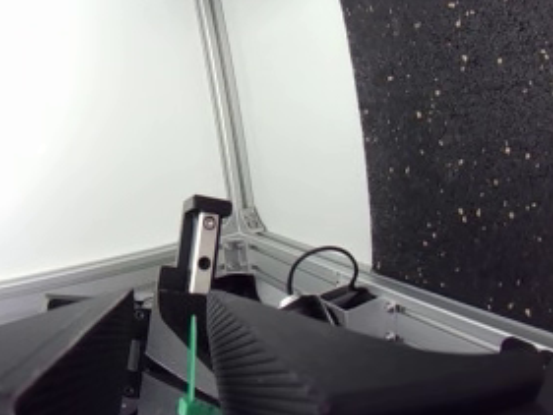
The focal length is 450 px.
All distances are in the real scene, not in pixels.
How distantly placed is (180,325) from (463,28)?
1.152 feet

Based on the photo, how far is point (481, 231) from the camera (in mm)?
406

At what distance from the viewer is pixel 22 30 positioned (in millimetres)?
639

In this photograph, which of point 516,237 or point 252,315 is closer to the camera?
point 252,315

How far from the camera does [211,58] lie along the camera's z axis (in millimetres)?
793

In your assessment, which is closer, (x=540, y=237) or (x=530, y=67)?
(x=530, y=67)

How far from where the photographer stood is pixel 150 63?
765 mm

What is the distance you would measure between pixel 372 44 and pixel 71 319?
472 mm

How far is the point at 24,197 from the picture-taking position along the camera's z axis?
680mm

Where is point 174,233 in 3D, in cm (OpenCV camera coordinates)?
(-19.1, 4.9, 82.7)

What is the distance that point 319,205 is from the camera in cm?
66.8

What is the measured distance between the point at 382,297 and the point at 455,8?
32.4 cm

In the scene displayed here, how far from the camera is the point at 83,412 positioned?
2.45 inches

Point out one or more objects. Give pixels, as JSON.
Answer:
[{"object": "tie", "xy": [193, 366]}]

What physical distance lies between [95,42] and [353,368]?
2.608ft

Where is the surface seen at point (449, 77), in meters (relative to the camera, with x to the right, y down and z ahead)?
(0.172, -0.119, 0.397)

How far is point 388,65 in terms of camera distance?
1.517 feet

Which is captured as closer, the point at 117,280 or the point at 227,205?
the point at 227,205
